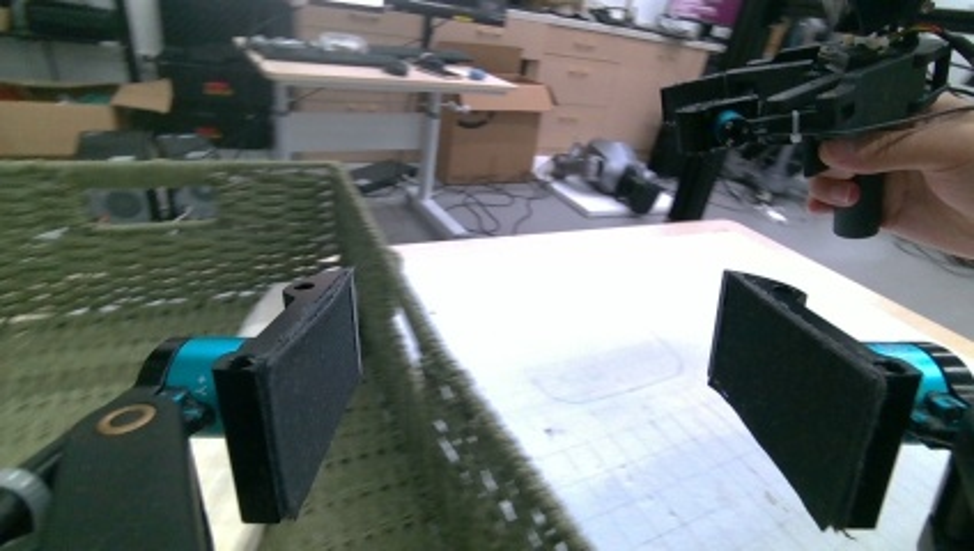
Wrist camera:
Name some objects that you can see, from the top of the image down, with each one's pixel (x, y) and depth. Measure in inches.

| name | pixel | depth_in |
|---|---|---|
| wooden drawer cabinet | [570, 42] | 113.0 |
| black keyboard | [267, 49] | 59.0 |
| wooden drawer cabinet | [570, 81] | 117.7 |
| wooden drawer cabinet | [304, 99] | 90.9 |
| cardboard box | [37, 120] | 76.0 |
| wooden drawer cabinet | [561, 127] | 122.6 |
| white desk | [295, 134] | 71.2 |
| cardboard box | [497, 138] | 102.0 |
| white desk | [591, 347] | 17.1 |
| green woven basket | [416, 460] | 11.2 |

